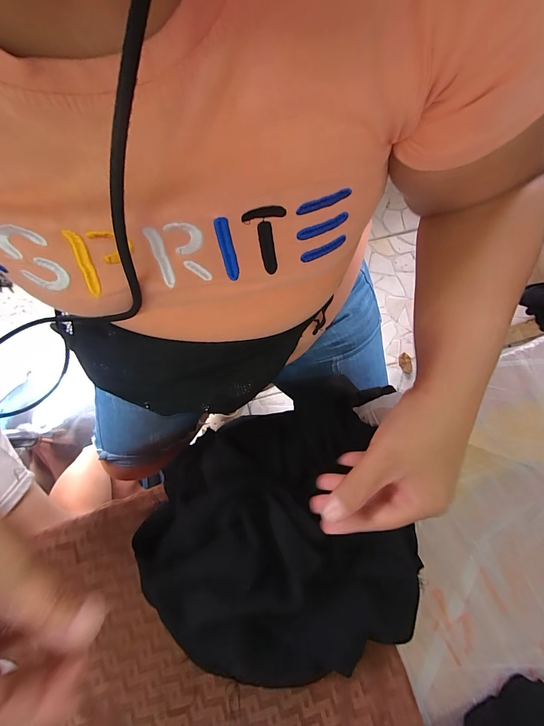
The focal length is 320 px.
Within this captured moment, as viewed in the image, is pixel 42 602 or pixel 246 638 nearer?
pixel 42 602

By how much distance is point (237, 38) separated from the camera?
120 millimetres

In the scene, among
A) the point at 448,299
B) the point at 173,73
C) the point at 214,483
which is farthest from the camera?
the point at 214,483

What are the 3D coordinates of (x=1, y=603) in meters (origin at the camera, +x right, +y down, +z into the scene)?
(-0.142, 0.126, 0.169)

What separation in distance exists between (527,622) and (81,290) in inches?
18.62

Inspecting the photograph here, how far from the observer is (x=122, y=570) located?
0.30 metres

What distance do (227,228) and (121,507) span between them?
0.922 ft

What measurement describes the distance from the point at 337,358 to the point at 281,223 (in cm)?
30.9

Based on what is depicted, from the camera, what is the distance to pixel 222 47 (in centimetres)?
12.2

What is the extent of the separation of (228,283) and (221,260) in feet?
0.06

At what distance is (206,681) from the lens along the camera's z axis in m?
0.29

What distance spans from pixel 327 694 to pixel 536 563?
23.3cm

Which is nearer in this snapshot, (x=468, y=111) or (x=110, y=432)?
(x=468, y=111)

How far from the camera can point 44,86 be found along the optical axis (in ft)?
0.42

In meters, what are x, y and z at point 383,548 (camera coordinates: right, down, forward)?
(0.093, 0.155, 0.267)

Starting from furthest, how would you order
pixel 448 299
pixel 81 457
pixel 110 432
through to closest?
1. pixel 81 457
2. pixel 110 432
3. pixel 448 299

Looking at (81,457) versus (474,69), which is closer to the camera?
(474,69)

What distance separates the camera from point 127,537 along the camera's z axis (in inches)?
11.90

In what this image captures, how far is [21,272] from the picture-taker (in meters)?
0.18

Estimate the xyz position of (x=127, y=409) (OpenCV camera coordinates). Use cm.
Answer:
(-21.3, 6.7, 47.1)

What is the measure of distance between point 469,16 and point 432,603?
1.339 feet

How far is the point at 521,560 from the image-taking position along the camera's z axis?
0.31 meters

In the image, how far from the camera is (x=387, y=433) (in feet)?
0.68
